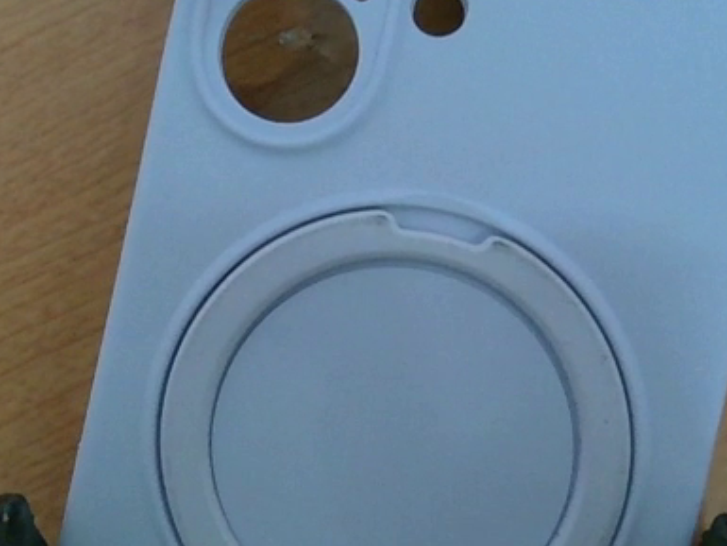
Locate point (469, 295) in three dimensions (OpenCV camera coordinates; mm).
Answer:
(13, 3, 88)

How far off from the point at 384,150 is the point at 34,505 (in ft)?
0.227

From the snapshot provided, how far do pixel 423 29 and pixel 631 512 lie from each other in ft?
0.207

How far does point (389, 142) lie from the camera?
8.9 cm

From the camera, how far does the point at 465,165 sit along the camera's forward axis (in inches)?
3.47

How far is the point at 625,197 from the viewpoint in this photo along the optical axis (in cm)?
8.7

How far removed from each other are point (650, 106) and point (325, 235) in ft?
0.135

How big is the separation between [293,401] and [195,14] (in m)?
0.049

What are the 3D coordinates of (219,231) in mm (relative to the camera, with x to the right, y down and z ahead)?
(-17, -5, 90)

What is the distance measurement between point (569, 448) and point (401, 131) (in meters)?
0.043

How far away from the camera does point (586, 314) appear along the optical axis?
3.41 inches

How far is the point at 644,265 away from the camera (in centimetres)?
8.7

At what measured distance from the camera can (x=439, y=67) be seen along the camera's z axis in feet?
0.290

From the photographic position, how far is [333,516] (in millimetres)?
88

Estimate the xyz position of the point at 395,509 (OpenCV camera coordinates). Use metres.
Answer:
(0.004, 0.028, 0.088)

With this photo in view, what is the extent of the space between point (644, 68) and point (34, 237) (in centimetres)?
8.3

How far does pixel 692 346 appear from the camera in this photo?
3.41 inches

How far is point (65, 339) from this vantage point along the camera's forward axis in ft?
0.338
